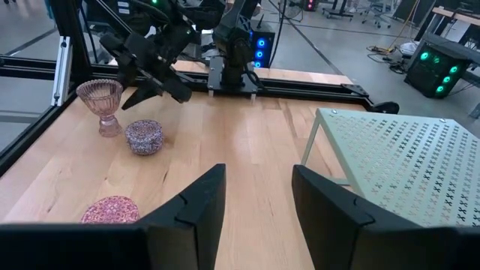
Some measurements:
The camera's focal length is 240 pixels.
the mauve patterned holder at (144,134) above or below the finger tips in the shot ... Above.
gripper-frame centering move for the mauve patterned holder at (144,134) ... 16.9 cm to the left, 8.8 cm down.
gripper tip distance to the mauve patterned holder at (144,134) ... 34.2 cm.
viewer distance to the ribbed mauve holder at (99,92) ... 41.6 cm.
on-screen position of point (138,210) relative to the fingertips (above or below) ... Below.
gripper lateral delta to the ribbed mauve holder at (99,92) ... 25.1 cm to the left.
